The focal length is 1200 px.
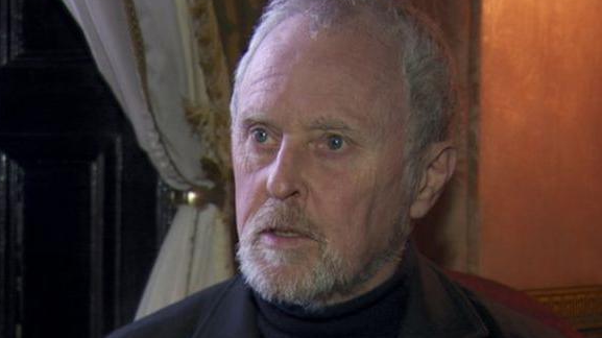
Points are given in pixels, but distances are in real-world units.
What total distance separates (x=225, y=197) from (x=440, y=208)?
35.4 inches

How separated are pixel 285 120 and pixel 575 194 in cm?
228

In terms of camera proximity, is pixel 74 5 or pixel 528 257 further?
pixel 528 257

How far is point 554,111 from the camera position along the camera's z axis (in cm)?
379

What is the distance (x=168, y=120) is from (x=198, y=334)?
36.6 inches

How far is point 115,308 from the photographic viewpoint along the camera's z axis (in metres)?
3.07

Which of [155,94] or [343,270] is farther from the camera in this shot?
[155,94]

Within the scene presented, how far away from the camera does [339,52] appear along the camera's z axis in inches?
72.8

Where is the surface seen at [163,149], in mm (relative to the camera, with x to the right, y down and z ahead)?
(-319, -45, 2790)

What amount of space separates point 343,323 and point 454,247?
1.73 metres

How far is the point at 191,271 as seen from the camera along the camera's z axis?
285cm

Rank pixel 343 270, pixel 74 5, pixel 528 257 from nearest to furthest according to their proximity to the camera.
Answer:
1. pixel 343 270
2. pixel 74 5
3. pixel 528 257

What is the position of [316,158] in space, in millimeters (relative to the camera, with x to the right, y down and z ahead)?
(24, -16, 1810)

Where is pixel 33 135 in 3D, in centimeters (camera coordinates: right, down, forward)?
(-70, -9, 317)

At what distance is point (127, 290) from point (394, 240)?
1299 millimetres

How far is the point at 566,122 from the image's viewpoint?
12.6 feet

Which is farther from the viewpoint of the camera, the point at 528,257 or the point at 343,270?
the point at 528,257

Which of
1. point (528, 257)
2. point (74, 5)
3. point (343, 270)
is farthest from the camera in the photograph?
point (528, 257)

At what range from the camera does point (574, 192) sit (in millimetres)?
3881

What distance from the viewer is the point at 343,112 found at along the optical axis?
5.97ft

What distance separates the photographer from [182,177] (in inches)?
112

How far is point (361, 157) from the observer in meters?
1.84

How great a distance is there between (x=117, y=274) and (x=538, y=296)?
1.38 meters
